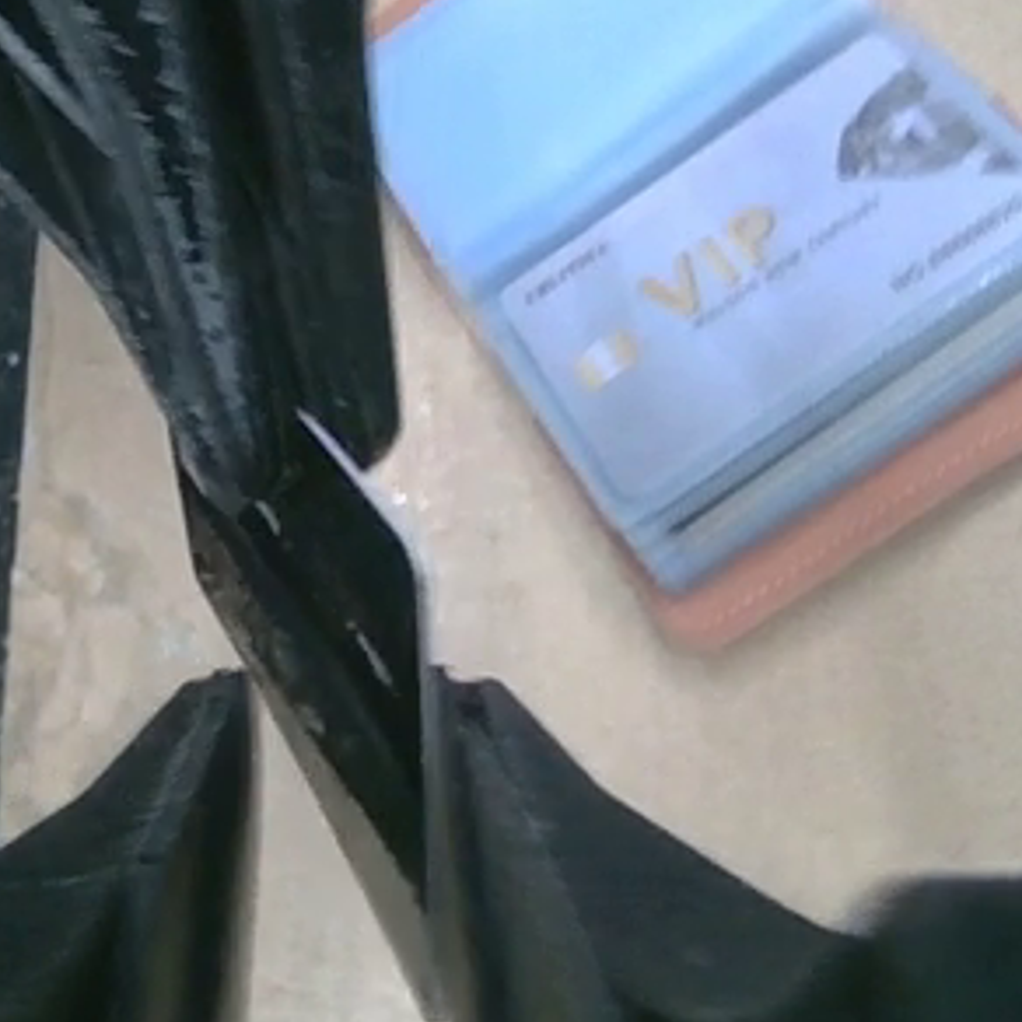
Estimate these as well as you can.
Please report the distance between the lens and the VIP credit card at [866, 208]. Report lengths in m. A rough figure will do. Around 0.26 m.
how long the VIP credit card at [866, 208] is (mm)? Roughly 93 mm.
